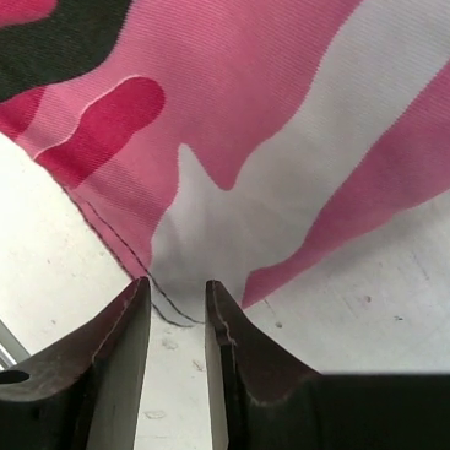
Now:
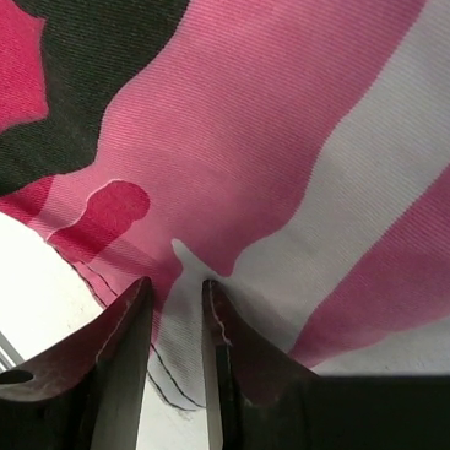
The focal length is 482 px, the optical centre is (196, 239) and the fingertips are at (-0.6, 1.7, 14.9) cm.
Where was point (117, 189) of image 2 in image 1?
[127, 91]
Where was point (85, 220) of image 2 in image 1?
[75, 138]
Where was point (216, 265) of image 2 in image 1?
[220, 176]
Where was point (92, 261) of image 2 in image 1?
[79, 187]
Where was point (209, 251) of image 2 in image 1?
[215, 160]
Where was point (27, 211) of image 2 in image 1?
[14, 126]
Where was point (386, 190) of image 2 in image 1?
[407, 67]
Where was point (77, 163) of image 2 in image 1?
[79, 68]
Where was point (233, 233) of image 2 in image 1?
[241, 136]
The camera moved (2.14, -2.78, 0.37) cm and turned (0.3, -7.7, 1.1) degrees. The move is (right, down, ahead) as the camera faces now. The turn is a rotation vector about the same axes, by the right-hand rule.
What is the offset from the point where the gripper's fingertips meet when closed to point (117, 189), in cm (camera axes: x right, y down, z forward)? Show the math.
Same point in image 1: (127, 91)
Lens distortion: small
With the camera's turn undone = (127, 91) rotated by (-0.3, 7.7, -1.1) degrees = (190, 96)
Shift in y = 96 − 189 = -93 px
Pixels from centre = 96 − 239 = -143 px
Depth = (focal length × move down − pixels from centre × move ahead) ÷ shift = (482 × (-2.78) − (-143) × 0.37) ÷ (-93) = (-1339.96 − (-52.91)) ÷ (-93) = -1287.05 ÷ (-93) = 13.8 cm
Right of the camera = (x − centre x) × depth ÷ focal length = (117 − 196) × 13.8 ÷ 482 = -2.3 cm
Down from the camera = (y − centre y) × depth ÷ focal length = (189 − 239) × 13.8 ÷ 482 = -1.4 cm
From the fingertips = (right, down, depth) − fingertips = (-2.3, -1.4, 13.8) − (-0.6, 1.7, 14.9) = (-1.7, -3.1, -1.1) cm
Between the fingers? no
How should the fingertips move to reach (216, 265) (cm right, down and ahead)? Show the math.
Same point in image 1: (220, 176)
Lens distortion: small
With the camera's turn undone = (220, 176) rotated by (-0.3, 7.7, -1.1) degrees = (285, 177)
Shift in y = 177 − 265 = -88 px
Pixels from centre = 177 − 239 = -62 px
Depth = (focal length × move down − pixels from centre × move ahead) ÷ shift = (482 × (-2.78) − (-62) × 0.37) ÷ (-88) = (-1339.96 − (-22.94)) ÷ (-88) = -1317.02 ÷ (-88) = 15.0 cm
Right of the camera = (x − centre x) × depth ÷ focal length = (216 − 196) × 15.0 ÷ 482 = 0.6 cm
Down from the camera = (y − centre y) × depth ÷ focal length = (265 − 239) × 15.0 ÷ 482 = 0.8 cm
From the fingertips = (right, down, depth) − fingertips = (0.6, 0.8, 15.0) − (-0.6, 1.7, 14.9) = (1.2, -0.9, 0.1) cm
Between the fingers? maybe
